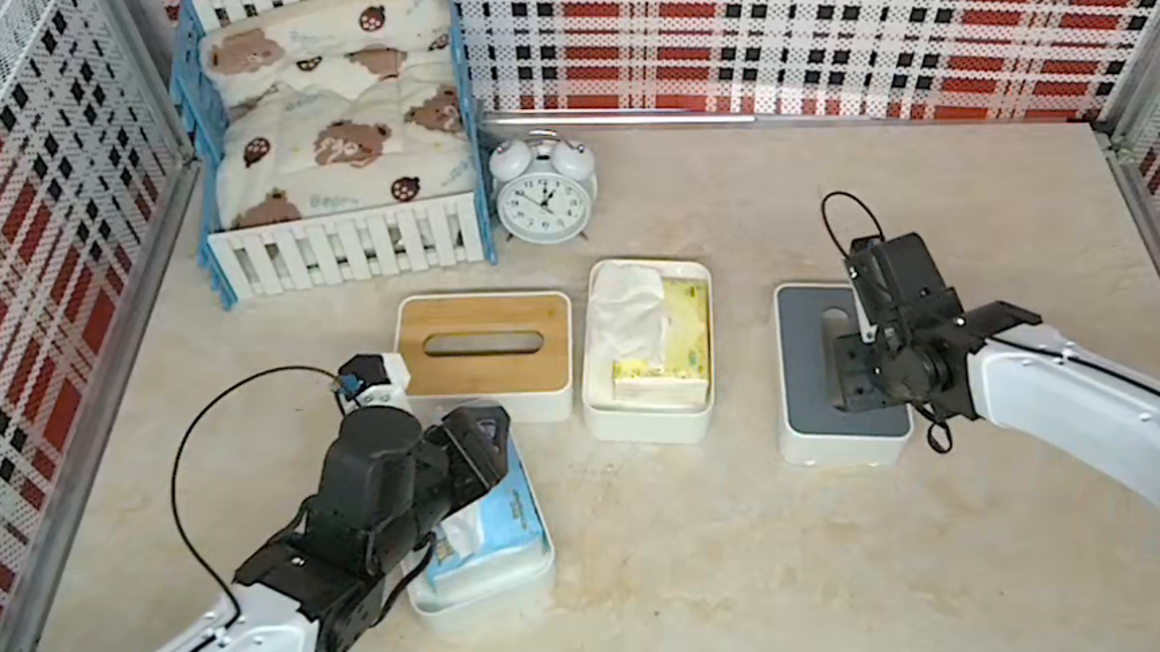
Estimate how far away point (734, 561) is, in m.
0.888
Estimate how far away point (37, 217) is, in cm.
97.4
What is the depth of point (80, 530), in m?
0.915
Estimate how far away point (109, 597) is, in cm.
86.2
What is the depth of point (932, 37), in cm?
119.8
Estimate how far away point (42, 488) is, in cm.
97.6
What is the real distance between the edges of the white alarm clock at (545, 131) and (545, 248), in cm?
13.7
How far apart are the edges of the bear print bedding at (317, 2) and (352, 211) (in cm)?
24.0
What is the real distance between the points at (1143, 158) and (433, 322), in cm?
90.5
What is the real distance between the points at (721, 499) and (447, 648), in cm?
27.7
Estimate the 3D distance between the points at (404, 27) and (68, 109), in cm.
35.9
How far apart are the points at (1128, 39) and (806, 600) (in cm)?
77.8
